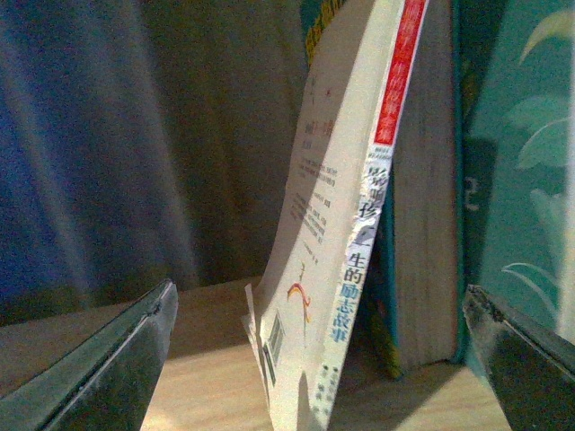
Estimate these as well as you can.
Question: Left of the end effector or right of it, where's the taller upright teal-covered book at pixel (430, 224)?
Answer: To grasp the taller upright teal-covered book at pixel (430, 224), the jaws have to slide right.

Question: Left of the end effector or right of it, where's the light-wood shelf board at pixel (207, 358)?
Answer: To grasp the light-wood shelf board at pixel (207, 358), the jaws have to slide left.

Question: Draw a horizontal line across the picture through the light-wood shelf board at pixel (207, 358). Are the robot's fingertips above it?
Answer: Yes.

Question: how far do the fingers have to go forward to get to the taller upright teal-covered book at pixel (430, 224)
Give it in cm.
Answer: Along the gripper's pointing direction, the taller upright teal-covered book at pixel (430, 224) lies ahead of the fingertips by 9.9 centimetres.

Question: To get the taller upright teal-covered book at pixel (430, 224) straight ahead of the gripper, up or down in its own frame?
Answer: To aim directly at the taller upright teal-covered book at pixel (430, 224), the end effector must shift, in its own frame, down.

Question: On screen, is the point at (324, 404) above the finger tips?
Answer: No.

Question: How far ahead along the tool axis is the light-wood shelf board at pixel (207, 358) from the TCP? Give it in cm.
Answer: In the gripper's forward direction, the gap from the tips to the light-wood shelf board at pixel (207, 358) measures 12.1 centimetres.

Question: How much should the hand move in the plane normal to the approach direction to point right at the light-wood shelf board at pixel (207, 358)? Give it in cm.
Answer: The sideways and vertical offset from the gripper's axis to the light-wood shelf board at pixel (207, 358) is 7.5 centimetres left and 17.6 centimetres down.

